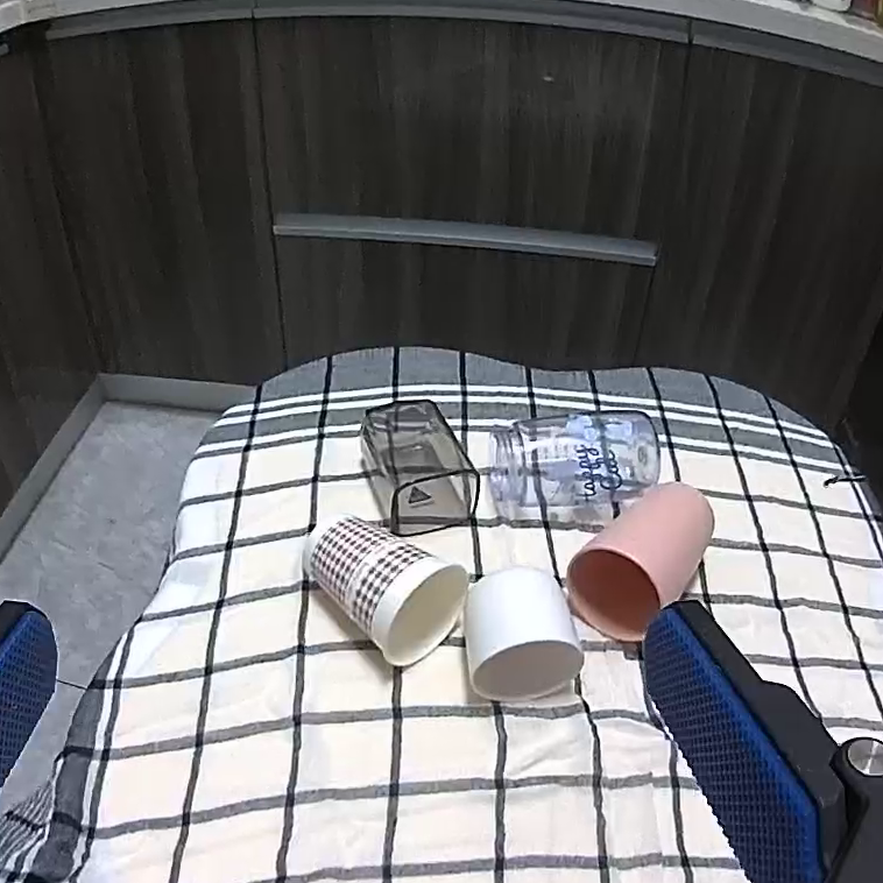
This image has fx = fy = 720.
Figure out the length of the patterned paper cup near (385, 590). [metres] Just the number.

0.103

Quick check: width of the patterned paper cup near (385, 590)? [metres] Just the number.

0.064

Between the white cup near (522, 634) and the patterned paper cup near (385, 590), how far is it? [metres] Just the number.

0.084

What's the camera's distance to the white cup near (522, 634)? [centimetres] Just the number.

37.8

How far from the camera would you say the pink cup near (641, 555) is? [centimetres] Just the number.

40.6

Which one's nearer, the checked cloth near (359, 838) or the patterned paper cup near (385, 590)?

checked cloth

